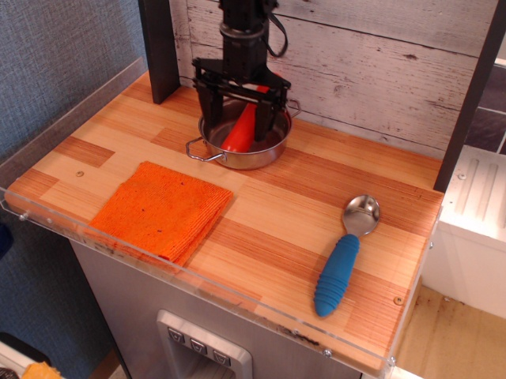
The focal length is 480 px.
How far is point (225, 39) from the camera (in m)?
0.435
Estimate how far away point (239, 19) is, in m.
0.417
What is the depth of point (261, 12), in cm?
41.8
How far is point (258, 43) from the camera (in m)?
0.445
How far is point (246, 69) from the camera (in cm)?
44.5
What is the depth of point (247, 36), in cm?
41.9
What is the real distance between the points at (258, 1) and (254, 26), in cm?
2.0
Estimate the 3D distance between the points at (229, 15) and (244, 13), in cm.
1.5
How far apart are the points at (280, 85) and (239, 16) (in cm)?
7.3
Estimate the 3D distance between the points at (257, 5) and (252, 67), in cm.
5.7
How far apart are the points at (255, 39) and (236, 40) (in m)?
0.018
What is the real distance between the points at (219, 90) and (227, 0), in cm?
9.5
